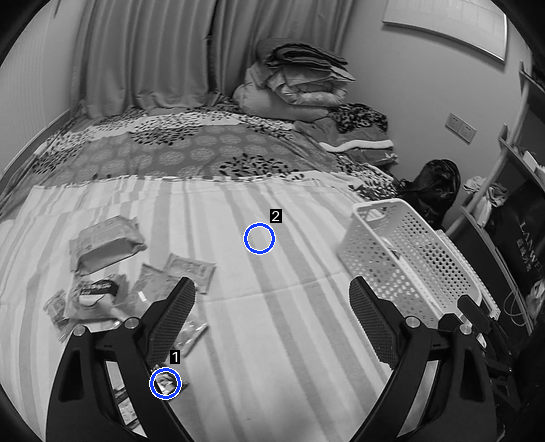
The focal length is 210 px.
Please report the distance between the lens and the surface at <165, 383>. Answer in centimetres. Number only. 15.9
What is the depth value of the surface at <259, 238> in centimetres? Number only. 37.9
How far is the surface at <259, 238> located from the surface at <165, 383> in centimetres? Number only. 28.3
